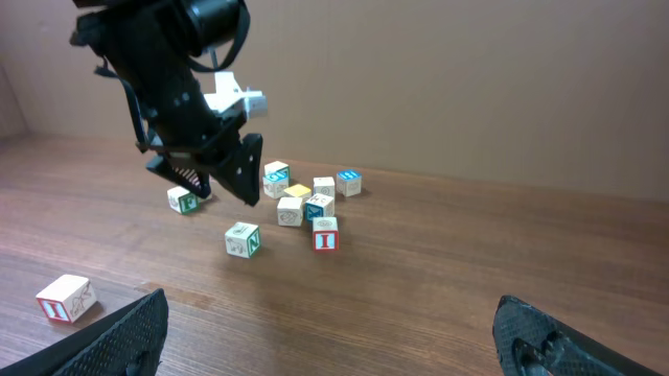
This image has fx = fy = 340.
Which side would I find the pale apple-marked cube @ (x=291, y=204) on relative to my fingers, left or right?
My answer: left.
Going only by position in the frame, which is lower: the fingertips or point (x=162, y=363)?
In the frame, point (x=162, y=363) appears lower than the fingertips.
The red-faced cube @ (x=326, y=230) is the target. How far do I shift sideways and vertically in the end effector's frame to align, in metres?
In the gripper frame, pointing the fingers straight at the red-faced cube @ (x=326, y=230) calls for a shift of 0.007 metres left and 0.143 metres down.
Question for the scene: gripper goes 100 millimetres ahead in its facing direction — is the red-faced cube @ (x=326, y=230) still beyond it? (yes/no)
yes
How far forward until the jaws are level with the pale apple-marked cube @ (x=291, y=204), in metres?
Around 0.335 metres forward.
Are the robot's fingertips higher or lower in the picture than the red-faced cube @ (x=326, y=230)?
In the picture, the robot's fingertips appear lower than the red-faced cube @ (x=326, y=230).
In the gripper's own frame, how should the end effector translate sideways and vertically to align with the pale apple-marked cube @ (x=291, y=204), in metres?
Move the gripper 0.056 metres left and 0.140 metres down.
